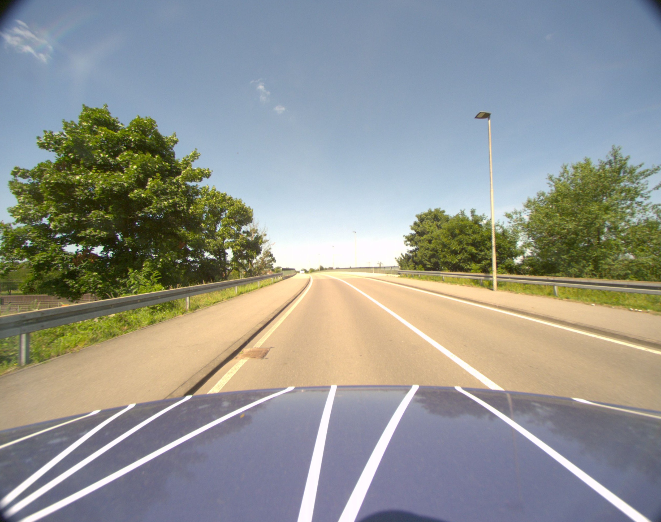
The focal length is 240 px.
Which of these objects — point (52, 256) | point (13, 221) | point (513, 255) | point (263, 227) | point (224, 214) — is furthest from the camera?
point (263, 227)

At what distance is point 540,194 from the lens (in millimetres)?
11877

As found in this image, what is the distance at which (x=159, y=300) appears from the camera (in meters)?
6.30

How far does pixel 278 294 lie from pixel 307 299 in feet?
7.07

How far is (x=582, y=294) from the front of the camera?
833 cm

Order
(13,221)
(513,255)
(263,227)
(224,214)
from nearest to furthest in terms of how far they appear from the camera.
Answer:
(13,221) → (513,255) → (224,214) → (263,227)

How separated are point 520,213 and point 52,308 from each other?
71599 millimetres

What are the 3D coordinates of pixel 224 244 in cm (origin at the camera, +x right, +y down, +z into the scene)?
(-867, -130, 1995)

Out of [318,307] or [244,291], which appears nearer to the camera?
[318,307]

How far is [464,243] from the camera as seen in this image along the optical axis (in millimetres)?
17617

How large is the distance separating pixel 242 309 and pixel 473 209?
18158mm

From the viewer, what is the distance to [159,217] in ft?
36.5

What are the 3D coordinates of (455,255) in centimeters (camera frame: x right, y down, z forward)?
(962, -42, 1842)

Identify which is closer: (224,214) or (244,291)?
(244,291)

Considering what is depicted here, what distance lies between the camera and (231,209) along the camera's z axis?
64.7 ft

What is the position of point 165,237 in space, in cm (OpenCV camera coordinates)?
(-885, -127, 1315)

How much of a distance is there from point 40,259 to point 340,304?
498 inches

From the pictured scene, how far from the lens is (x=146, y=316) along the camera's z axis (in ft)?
22.2

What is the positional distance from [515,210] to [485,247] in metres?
5.13

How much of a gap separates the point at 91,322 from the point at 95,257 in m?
9.14

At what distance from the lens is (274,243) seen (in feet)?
104

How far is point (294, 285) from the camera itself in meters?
18.7

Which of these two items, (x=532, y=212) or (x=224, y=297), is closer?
(x=224, y=297)
